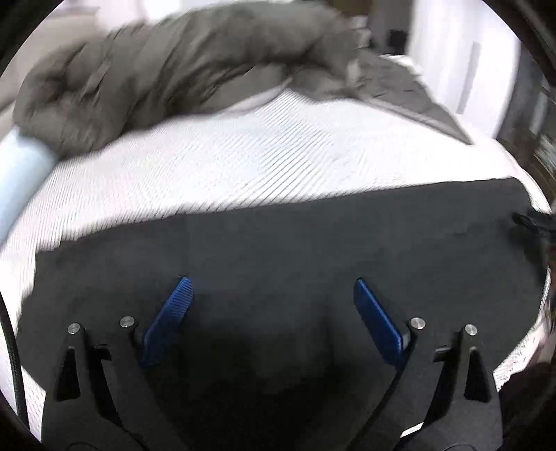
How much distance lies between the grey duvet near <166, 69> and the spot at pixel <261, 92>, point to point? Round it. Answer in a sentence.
The segment joining the grey duvet near <166, 69> and the spot at pixel <261, 92> has a length of 10 inches.
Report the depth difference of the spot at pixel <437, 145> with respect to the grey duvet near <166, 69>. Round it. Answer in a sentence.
Along the optical axis, the spot at pixel <437, 145> is offset behind the grey duvet near <166, 69> by 3 inches.
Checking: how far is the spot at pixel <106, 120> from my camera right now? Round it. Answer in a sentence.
The spot at pixel <106, 120> has a depth from the camera of 13 inches.
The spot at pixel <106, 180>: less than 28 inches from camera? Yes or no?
Yes.
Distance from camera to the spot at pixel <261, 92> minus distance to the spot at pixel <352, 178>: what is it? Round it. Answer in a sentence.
Relative to the spot at pixel <352, 178>, the spot at pixel <261, 92> is further back by 8 inches.
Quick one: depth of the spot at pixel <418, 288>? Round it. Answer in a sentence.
The spot at pixel <418, 288> is at a depth of 6 inches.
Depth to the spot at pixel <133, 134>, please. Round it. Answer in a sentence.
In this image, the depth of the spot at pixel <133, 134> is roughly 16 inches.
